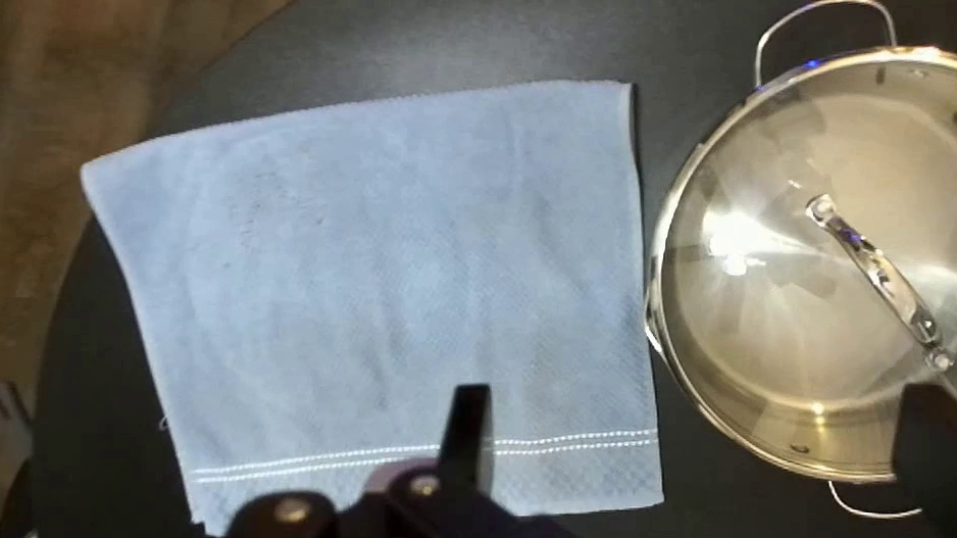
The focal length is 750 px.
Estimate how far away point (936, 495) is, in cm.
14.4
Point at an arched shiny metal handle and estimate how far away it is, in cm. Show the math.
Pixel: (892, 285)
Edge pixels: (816, 197), (952, 364)
Apparent span = sqrt((952 - 816)^2 + (364 - 197)^2) = 215 px
Physical span: about 11.9 cm
Distance from the camera = focal length * physical span / apparent span = 750 * 11.9 / 215 = 41.5 cm
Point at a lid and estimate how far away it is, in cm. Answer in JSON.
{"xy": [842, 288], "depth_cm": 54.8}
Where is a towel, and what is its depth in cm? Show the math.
Pixel: (379, 252)
Edge pixels: (353, 104), (383, 463)
Apparent span = sqrt((383 - 353)^2 + (463 - 104)^2) = 360 px
Physical span: about 28.4 cm
Distance from the camera = focal length * physical span / apparent span = 750 * 28.4 / 360 = 59.2 cm
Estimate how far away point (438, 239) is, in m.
0.57
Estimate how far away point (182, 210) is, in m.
0.59
